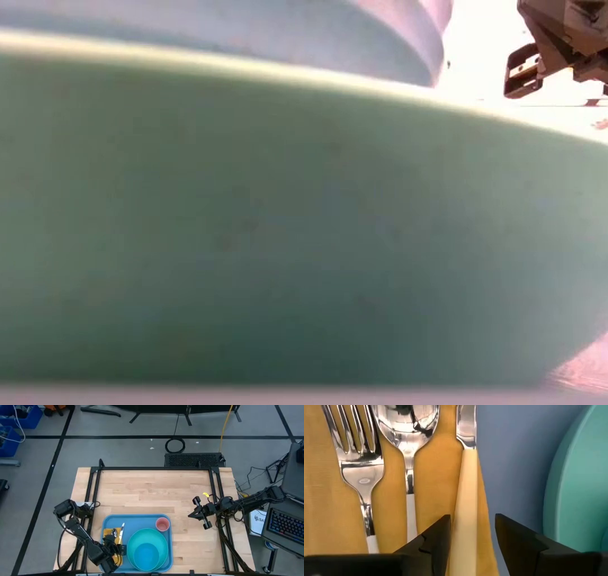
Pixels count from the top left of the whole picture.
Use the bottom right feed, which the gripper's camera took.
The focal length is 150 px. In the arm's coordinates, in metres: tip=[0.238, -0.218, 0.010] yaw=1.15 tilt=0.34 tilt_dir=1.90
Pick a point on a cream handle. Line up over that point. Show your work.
Cream handle: at (465, 501)
Going straight down, the gripper lands at: (471, 518)
Offset right in the picture ≈ -0.005 m
Offset up in the picture ≈ 0.013 m
Picture right, in the arm's axes = (cos(yaw), sin(yaw)) = (cos(1.15), sin(1.15)) = (0.408, 0.913)
Picture up, in the arm's axes = (-sin(yaw), cos(yaw)) = (-0.913, 0.408)
Move = offset right × picture right + offset up × picture up = -0.005 × (0.408, 0.913) + 0.013 × (-0.913, 0.408) = (-0.014, 0.001) m
Target = tip + move = (0.238, -0.218) + (-0.014, 0.001) = (0.224, -0.217) m
Distance to move = √((-0.014)² + 0.001²) = 0.014 m
Lined up before the move (within 0.02 m)? 0.014 < 0.02, so yes
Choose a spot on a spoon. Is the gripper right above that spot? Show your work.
Spoon: at (406, 434)
Going straight down, the gripper lands at: (471, 518)
Offset right in the picture ≈ -0.042 m
Offset up in the picture ≈ 0.058 m
Picture right, in the arm's axes = (cos(yaw), sin(yaw)) = (cos(1.15), sin(1.15)) = (0.408, 0.913)
Picture up, in the arm's axes = (-sin(yaw), cos(yaw)) = (-0.913, 0.408)
Move = offset right × picture right + offset up × picture up = -0.042 × (0.408, 0.913) + 0.058 × (-0.913, 0.408) = (-0.070, -0.015) m
Target = tip + move = (0.238, -0.218) + (-0.070, -0.015) = (0.168, -0.233) m
Distance to move = √((-0.070)² + (-0.015)²) = 0.072 m
Lined up (within 0.02 m)? 0.072 ≥ 0.02, so no
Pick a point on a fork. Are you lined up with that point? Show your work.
Fork: at (358, 462)
Going straight down, the gripper lands at: (471, 518)
Offset right in the picture ≈ -0.072 m
Offset up in the picture ≈ 0.039 m
Picture right, in the arm's axes = (cos(yaw), sin(yaw)) = (cos(1.15), sin(1.15)) = (0.408, 0.913)
Picture up, in the arm's axes = (-sin(yaw), cos(yaw)) = (-0.913, 0.408)
Move = offset right × picture right + offset up × picture up = -0.072 × (0.408, 0.913) + 0.039 × (-0.913, 0.408) = (-0.065, -0.050) m
Target = tip + move = (0.238, -0.218) + (-0.065, -0.050) = (0.173, -0.268) m
Distance to move = √((-0.065)² + (-0.050)²) = 0.082 m
Lined up (within 0.02 m)? 0.082 ≥ 0.02, so no
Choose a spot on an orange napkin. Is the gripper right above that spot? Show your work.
Orange napkin: at (323, 501)
Going straight down, the gripper lands at: (471, 518)
Offset right in the picture ≈ -0.095 m
Offset up in the picture ≈ 0.014 m
Picture right, in the arm's axes = (cos(yaw), sin(yaw)) = (cos(1.15), sin(1.15)) = (0.408, 0.913)
Picture up, in the arm's axes = (-sin(yaw), cos(yaw)) = (-0.913, 0.408)
Move = offset right × picture right + offset up × picture up = -0.095 × (0.408, 0.913) + 0.014 × (-0.913, 0.408) = (-0.052, -0.081) m
Target = tip + move = (0.238, -0.218) + (-0.052, -0.081) = (0.186, -0.299) m
Distance to move = √((-0.052)² + (-0.081)²) = 0.096 m
Lined up (within 0.02 m)? 0.096 ≥ 0.02, so no
